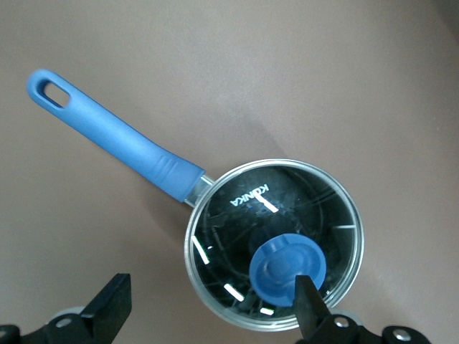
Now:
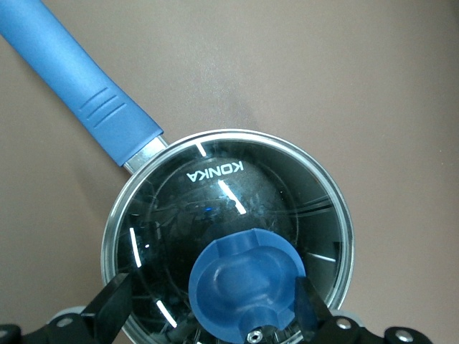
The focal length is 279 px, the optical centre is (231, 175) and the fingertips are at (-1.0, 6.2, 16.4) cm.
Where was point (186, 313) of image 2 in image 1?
[249, 290]
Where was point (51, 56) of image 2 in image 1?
[124, 146]
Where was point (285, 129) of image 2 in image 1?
[295, 133]
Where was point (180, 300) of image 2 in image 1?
[245, 285]
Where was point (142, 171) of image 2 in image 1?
[199, 206]
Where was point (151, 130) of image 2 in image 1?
[197, 172]
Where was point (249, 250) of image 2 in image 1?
[283, 247]
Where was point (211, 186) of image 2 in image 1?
[248, 206]
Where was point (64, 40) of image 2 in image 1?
[128, 133]
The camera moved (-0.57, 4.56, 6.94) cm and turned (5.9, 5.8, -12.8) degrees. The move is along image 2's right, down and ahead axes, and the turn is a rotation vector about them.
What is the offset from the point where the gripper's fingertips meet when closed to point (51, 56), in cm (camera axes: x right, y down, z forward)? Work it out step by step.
In image 1: (124, 146)
Lens distortion: small
Corrected for the turn = (124, 146) rotated by (-5.9, -5.8, 12.8) degrees = (98, 147)
Parallax in y = 147 − 56 = 91 px
Pixels from centre = 147 − 175 = -28 px
Depth = (focal length × move down − pixels from centre × move ahead) / parallax = (279 × 4.56 − (-28) × 6.94) / 91 = (1272.24 − (-194.32)) / 91 = 1466.56 / 91 = 16.1 cm
Right of the camera = (x − centre x) × depth / focal length = (51 − 231) × 16.1 / 279 = -10.4 cm
Down from the camera = (y − centre y) × depth / focal length = (56 − 175) × 16.1 / 279 = -6.9 cm
Offset = (right, down, depth) − fingertips = (-10.4, -6.9, 16.1) − (-1.0, 6.2, 16.4) = (-9.4, -13.1, -0.3) cm
Between the fingers? no
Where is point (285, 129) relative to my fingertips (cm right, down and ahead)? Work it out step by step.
In image 1: (295, 133)
Lens distortion: small
Corrected for the turn = (295, 133) rotated by (-5.9, -5.8, 12.8) degrees = (270, 174)
Parallax in y = 174 − 129 = 45 px
Pixels from centre = 174 − 175 = -1 px
Depth = (focal length × move down − pixels from centre × move ahead) / parallax = (279 × 4.56 − (-1) × 6.94) / 45 = (1272.24 − (-6.94)) / 45 = 1279.18 / 45 = 28.4 cm
Right of the camera = (x − centre x) × depth / focal length = (285 − 231) × 28.4 / 279 = 5.5 cm
Down from the camera = (y − centre y) × depth / focal length = (129 − 175) × 28.4 / 279 = -4.7 cm
Offset = (right, down, depth) − fingertips = (5.5, -4.7, 28.4) − (-1.0, 6.2, 16.4) = (6.5, -10.9, 12.0) cm
Between the fingers? no
